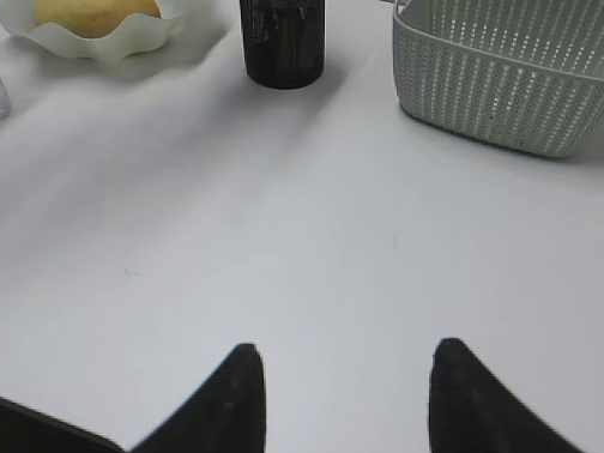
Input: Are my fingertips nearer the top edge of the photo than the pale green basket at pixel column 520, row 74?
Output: No.
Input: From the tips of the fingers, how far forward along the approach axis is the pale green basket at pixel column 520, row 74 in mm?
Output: 358 millimeters.
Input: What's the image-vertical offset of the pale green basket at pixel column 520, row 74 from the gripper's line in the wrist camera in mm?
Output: Up 21 millimeters.
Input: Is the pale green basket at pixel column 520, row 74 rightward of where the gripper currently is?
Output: Yes.
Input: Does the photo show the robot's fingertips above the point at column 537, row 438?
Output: Yes.
